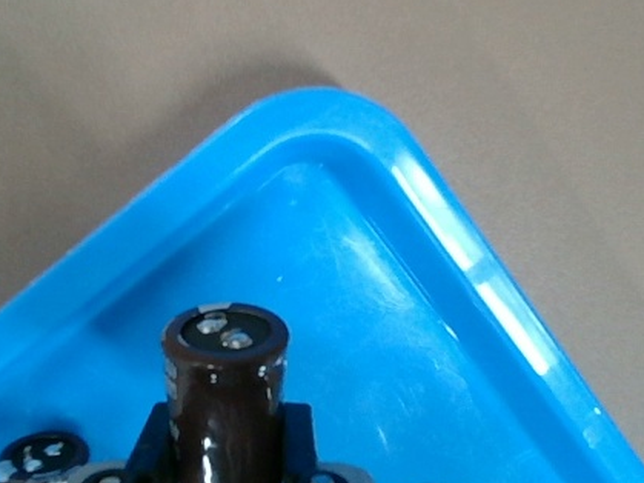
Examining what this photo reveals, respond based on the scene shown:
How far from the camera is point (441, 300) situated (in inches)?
8.45

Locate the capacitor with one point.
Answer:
[222,459]

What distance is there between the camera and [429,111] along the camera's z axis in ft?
0.670

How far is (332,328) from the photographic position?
215 millimetres

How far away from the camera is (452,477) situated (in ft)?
0.786

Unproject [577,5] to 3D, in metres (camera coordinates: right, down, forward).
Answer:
(0.084, -0.078, 0.203)

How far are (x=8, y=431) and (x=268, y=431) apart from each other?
0.393 feet

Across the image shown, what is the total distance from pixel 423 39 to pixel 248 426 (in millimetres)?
135

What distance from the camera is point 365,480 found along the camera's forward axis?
14.0 centimetres

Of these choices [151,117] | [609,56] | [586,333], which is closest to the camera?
[151,117]

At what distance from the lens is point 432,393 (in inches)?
8.99

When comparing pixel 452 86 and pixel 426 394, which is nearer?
pixel 452 86

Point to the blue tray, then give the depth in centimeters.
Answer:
[492,305], 19.0 centimeters

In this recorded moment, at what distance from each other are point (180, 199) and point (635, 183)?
0.164 meters

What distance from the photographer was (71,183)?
0.621ft

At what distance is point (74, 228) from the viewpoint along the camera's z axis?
0.633ft

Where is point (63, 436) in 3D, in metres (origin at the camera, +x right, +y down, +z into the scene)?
(-0.091, 0.068, 0.202)

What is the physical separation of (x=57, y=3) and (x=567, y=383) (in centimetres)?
20.2

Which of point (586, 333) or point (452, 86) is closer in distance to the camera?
point (452, 86)
